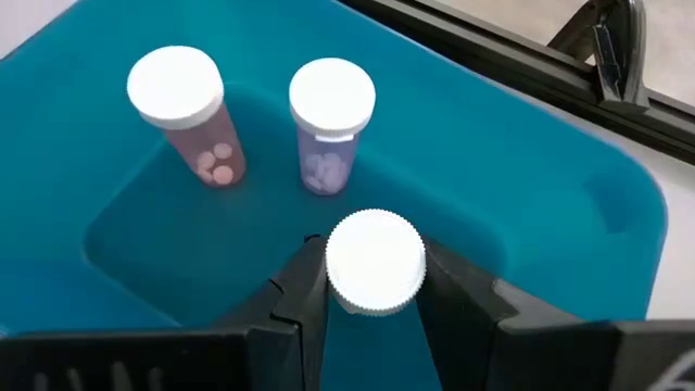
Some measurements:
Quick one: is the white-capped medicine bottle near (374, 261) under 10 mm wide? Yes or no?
no

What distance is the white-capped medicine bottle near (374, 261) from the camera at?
approximately 88 mm

